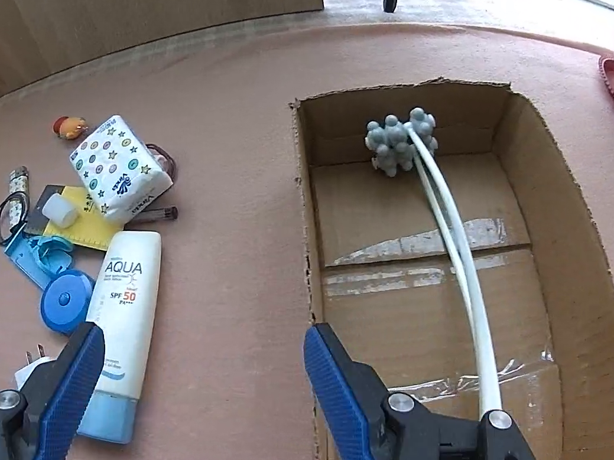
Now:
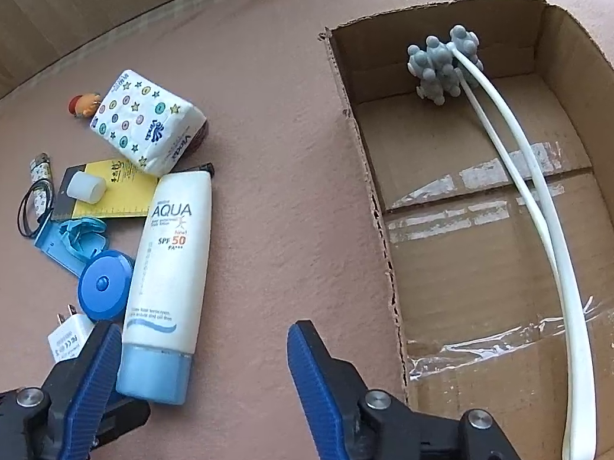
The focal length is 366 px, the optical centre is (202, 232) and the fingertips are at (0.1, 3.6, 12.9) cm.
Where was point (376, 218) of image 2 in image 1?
[307, 276]
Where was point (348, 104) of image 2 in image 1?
[302, 171]
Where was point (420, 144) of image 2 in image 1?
[368, 209]
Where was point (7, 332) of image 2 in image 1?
out of view
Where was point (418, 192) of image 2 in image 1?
[357, 253]
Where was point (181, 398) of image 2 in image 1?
[127, 438]
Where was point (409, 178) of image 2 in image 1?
[352, 239]
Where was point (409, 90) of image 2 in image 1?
[366, 159]
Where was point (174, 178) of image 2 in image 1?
[128, 236]
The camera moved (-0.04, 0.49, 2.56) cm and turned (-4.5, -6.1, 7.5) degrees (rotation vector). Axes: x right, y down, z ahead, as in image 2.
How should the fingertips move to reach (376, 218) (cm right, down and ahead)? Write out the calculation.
Same point in image 1: (307, 276)
Lens distortion: too large to triangulate
Depth by eye ≈ 12.5 cm
Right of the camera ≈ 6.5 cm
Down from the camera ≈ -0.6 cm
Offset = (right, down, depth) - fingertips = (6.5, -0.6, 12.5) - (0.1, 3.6, 12.9) = (6.4, -4.2, -0.4) cm
Would the fingertips close on that exact spot? no
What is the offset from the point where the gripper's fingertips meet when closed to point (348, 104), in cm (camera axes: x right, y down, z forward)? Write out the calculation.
Same point in image 1: (302, 171)
Lens distortion: too large to triangulate
Depth by eye ≈ 14.4 cm
Right of the camera ≈ 6.4 cm
Down from the camera ≈ -5.7 cm
Offset = (right, down, depth) - fingertips = (6.4, -5.7, 14.4) - (0.1, 3.6, 12.9) = (6.3, -9.3, 1.5) cm
Would the fingertips close on that exact spot? no
